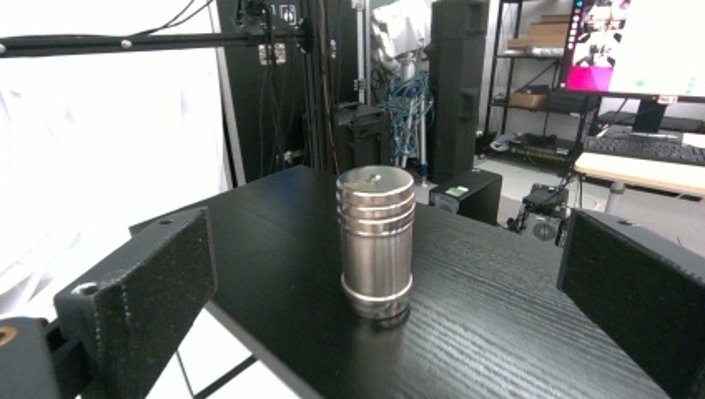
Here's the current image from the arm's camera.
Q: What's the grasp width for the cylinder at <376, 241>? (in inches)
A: 1.5 in.
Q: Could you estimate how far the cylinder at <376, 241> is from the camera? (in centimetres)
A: 18.5 cm.
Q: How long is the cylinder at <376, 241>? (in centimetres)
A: 8.7 cm.
